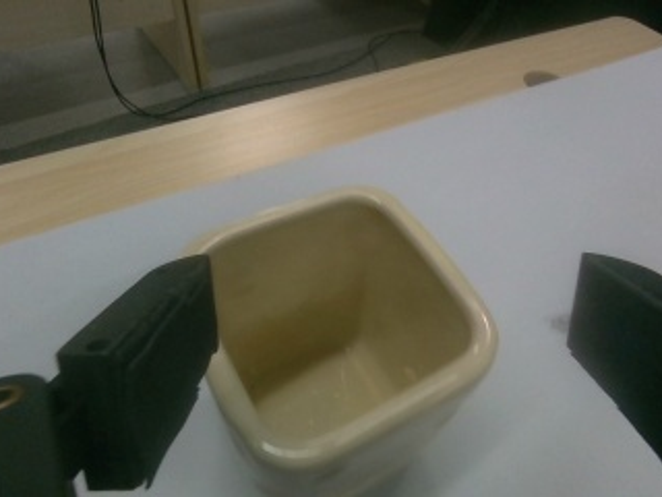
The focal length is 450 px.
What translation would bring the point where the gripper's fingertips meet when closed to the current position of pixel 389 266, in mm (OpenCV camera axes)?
(8, -1, 60)

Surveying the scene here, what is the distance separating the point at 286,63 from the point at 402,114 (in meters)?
1.334

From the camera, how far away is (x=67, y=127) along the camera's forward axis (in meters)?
1.312

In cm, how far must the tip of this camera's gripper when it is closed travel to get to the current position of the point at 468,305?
3.6

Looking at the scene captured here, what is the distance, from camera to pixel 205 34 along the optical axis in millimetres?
1678

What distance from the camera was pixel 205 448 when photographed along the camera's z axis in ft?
0.676

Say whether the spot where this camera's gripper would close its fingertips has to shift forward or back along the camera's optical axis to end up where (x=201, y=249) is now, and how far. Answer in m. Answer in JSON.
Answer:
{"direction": "forward", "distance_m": 0.033}

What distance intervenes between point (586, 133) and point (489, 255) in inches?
7.21

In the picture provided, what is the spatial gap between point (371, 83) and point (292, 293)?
315 mm

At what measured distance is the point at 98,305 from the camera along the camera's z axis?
247 millimetres

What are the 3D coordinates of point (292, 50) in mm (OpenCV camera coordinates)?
(-140, -731, 1665)

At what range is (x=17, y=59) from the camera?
1482 mm

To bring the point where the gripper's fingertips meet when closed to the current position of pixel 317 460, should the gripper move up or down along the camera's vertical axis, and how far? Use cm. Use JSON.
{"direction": "down", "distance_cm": 4.3}

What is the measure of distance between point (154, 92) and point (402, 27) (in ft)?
3.352

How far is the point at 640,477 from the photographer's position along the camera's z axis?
0.686ft

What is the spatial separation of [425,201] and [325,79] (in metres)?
1.373

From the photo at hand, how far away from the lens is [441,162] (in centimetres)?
34.0

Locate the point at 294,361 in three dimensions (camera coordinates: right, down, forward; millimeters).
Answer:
(-18, 56, 225)

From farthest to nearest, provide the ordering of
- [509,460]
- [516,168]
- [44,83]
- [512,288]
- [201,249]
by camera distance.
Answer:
1. [44,83]
2. [516,168]
3. [512,288]
4. [509,460]
5. [201,249]

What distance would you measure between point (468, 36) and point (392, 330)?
62.69 inches

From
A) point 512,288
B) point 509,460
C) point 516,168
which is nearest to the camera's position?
point 509,460

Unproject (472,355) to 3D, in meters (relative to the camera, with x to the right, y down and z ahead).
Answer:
(0.040, 0.030, 0.125)

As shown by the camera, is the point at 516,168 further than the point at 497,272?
Yes

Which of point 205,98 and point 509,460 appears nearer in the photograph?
point 509,460

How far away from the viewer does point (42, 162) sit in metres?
0.339

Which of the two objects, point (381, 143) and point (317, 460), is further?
point (381, 143)

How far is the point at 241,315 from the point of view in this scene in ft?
0.591
